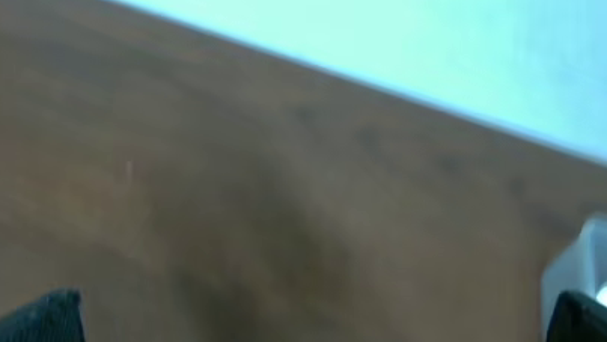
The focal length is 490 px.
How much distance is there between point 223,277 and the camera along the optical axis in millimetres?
473

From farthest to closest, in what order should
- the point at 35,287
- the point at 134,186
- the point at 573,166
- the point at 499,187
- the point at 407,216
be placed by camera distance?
the point at 573,166, the point at 499,187, the point at 407,216, the point at 134,186, the point at 35,287

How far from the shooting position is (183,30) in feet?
2.196

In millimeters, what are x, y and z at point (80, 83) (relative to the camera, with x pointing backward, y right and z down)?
(-573, -264, -104)

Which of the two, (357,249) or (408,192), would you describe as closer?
(357,249)

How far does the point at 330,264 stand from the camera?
19.96 inches

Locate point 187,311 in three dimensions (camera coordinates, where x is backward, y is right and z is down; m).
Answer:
(-0.447, -0.104, 0.125)

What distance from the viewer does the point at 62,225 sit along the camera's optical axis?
1.532 ft

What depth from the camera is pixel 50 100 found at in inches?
21.61

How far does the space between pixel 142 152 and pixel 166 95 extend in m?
0.092

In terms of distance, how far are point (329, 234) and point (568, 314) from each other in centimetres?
44.5

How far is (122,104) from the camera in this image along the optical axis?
22.42 inches

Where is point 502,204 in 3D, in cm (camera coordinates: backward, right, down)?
(-61.2, 24.9, 4.1)

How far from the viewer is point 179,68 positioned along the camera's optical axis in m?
0.624

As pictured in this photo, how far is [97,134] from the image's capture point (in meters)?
0.537

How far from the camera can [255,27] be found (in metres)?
0.678

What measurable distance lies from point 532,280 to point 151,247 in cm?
41.3

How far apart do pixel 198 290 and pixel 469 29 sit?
0.448m

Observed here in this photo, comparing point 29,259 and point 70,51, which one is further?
point 70,51

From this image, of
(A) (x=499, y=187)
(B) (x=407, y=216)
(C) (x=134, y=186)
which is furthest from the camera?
(A) (x=499, y=187)

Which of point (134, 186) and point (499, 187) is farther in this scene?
point (499, 187)

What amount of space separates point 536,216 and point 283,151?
32.8 cm

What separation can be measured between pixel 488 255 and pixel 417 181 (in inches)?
4.60
